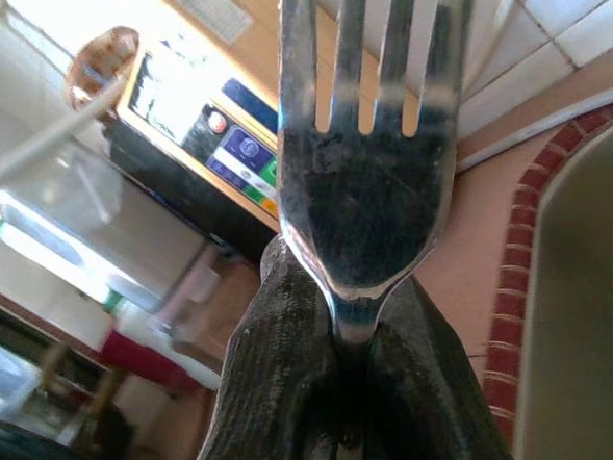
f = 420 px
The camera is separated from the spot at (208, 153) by 371 mm.
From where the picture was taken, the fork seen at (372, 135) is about 64 mm away.
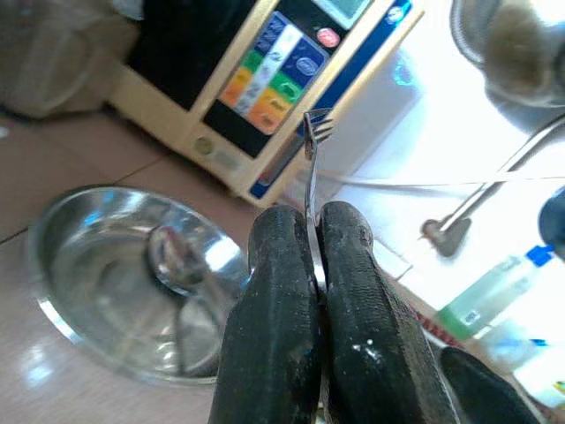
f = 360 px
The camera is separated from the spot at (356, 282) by 66 mm.
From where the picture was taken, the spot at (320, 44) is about 345 mm away.
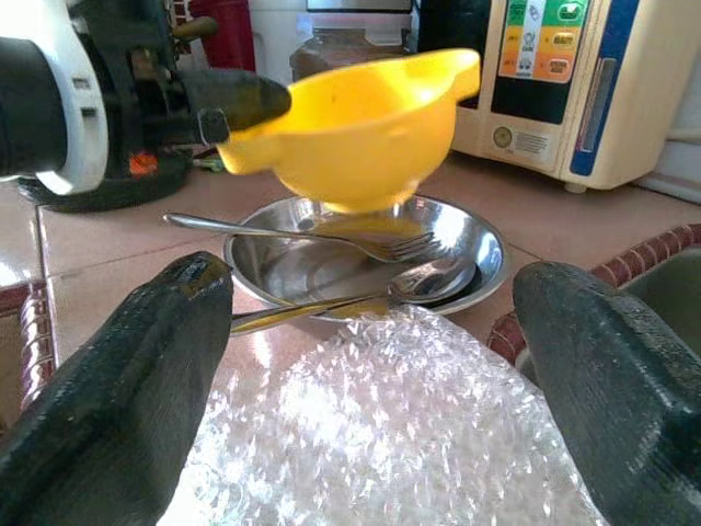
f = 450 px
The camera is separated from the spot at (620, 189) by 412 mm.
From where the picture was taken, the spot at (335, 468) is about 129 mm away.
